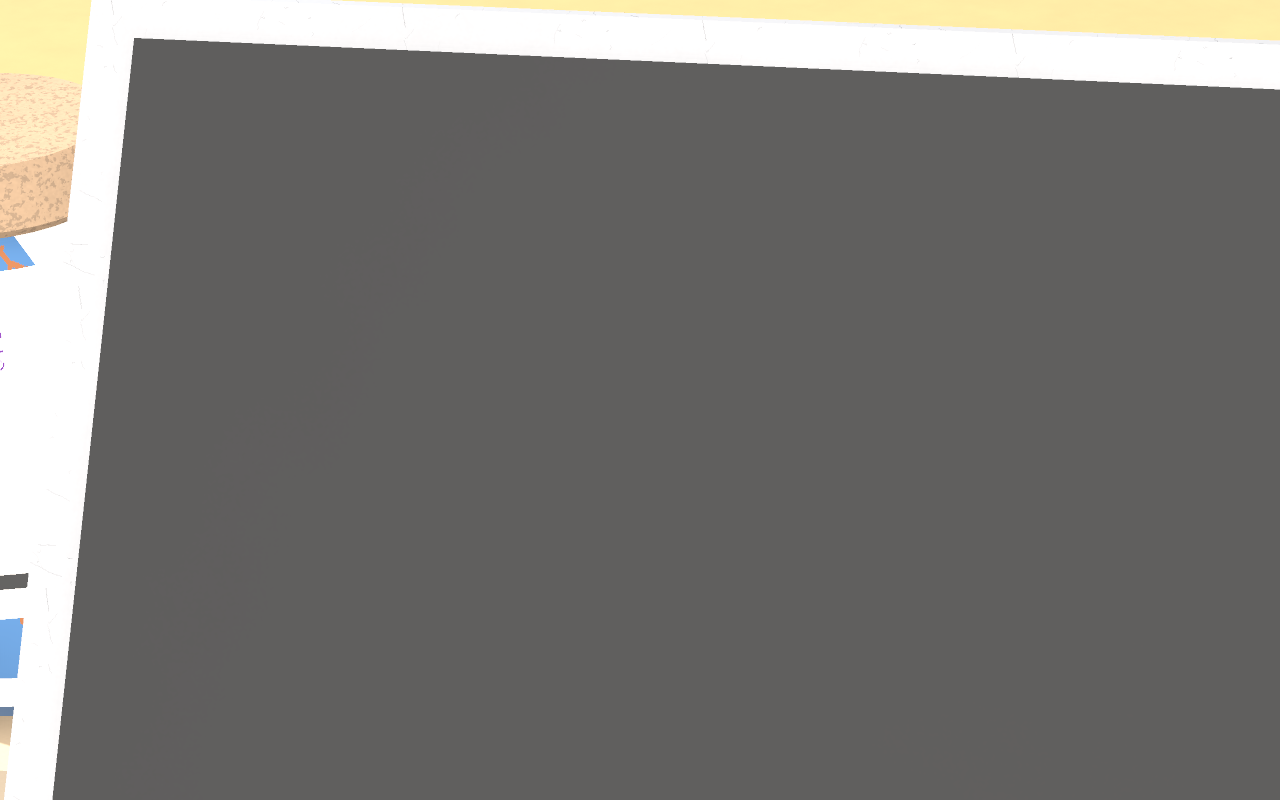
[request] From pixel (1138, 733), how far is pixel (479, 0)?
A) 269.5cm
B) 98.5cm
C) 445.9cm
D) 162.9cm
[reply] A) 269.5cm
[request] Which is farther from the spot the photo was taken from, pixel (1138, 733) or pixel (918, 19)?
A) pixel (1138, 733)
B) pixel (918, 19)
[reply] B) pixel (918, 19)
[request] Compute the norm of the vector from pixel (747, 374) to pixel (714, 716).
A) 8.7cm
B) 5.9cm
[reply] B) 5.9cm
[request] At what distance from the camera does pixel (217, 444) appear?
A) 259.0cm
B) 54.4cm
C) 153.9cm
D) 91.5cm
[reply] B) 54.4cm
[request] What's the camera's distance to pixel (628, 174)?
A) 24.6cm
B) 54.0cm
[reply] B) 54.0cm
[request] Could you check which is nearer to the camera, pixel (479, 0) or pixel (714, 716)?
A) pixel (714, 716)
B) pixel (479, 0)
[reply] A) pixel (714, 716)
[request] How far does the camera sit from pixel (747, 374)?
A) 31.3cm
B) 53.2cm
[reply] B) 53.2cm
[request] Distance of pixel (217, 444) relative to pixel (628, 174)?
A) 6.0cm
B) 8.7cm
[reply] B) 8.7cm
